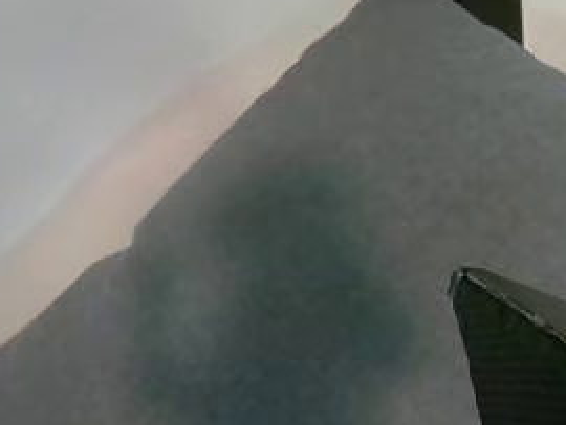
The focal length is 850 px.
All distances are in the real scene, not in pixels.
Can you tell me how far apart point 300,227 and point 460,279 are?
27.4 cm

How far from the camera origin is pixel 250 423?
0.36 meters

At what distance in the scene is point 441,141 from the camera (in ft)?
1.34

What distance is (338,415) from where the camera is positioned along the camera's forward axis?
0.35 metres

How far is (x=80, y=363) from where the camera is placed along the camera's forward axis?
1.312ft

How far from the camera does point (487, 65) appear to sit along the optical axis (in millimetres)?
441

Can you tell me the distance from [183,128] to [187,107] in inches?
0.57

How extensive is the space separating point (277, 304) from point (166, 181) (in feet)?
0.69

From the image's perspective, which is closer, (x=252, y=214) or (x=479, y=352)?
(x=479, y=352)

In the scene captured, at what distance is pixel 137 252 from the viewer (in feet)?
1.43

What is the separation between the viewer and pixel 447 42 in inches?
18.06

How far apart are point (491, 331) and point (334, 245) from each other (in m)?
0.28

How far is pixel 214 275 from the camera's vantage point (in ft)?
1.31

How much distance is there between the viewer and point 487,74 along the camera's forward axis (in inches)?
17.13

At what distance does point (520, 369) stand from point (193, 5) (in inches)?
18.88

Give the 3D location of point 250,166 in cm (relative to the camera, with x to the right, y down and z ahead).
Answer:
(-1.7, -2.4, 43.5)

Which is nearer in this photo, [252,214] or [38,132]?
[252,214]

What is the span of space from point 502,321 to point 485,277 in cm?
1.2

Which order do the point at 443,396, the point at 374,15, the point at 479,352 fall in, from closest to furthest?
the point at 479,352 < the point at 443,396 < the point at 374,15

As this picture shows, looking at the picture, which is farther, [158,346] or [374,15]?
[374,15]

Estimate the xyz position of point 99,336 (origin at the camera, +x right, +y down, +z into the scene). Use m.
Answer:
(-0.088, 0.059, 0.404)

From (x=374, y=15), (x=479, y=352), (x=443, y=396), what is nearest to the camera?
(x=479, y=352)

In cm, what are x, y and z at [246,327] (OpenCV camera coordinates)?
(-1.7, 5.0, 37.8)
